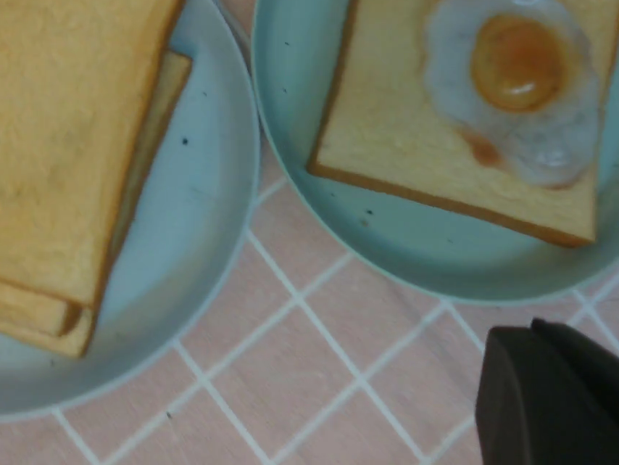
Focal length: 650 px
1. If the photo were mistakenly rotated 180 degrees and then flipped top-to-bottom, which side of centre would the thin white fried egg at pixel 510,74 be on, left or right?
Left
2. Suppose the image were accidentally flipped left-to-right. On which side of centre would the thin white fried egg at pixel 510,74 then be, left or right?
Left
